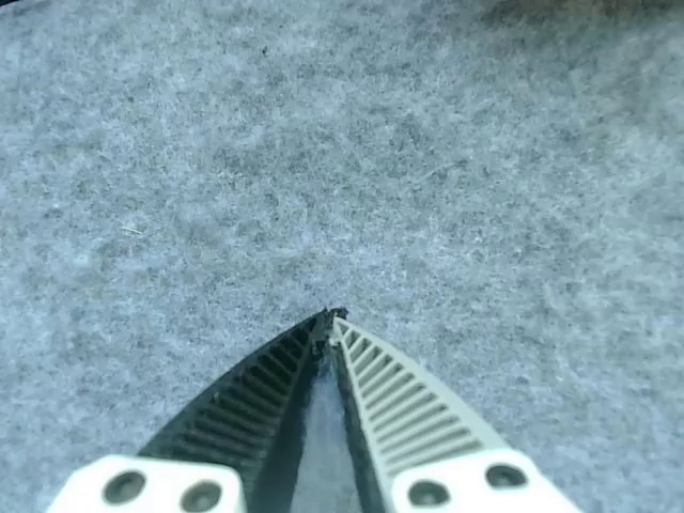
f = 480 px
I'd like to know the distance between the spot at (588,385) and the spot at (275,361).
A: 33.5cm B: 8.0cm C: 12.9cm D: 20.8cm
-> B
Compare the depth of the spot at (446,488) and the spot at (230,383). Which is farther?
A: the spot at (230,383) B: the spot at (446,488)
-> A
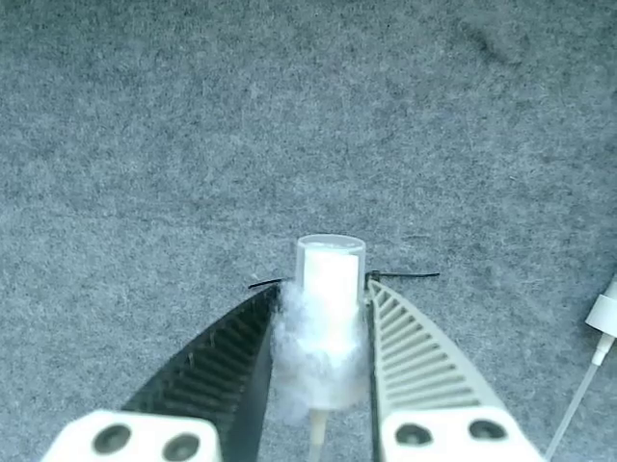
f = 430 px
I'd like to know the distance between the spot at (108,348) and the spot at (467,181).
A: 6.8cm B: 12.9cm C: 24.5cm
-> C
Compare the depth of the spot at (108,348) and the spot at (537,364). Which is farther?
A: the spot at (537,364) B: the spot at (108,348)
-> B
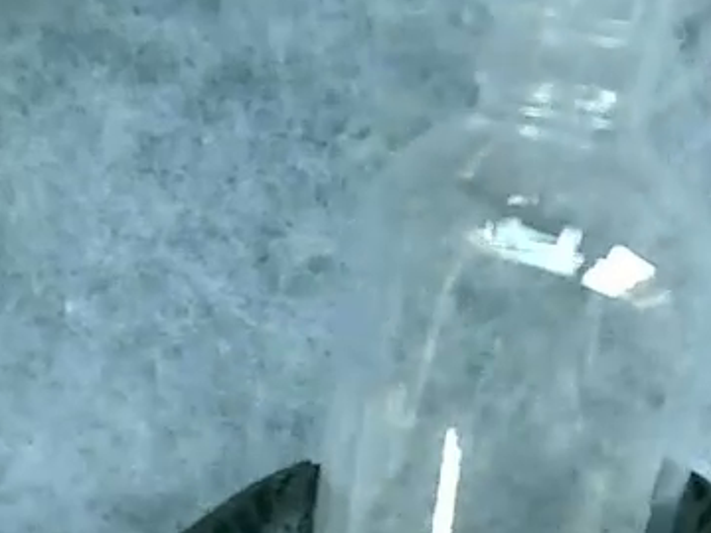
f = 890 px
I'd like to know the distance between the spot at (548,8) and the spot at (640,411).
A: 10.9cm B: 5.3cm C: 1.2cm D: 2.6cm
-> B
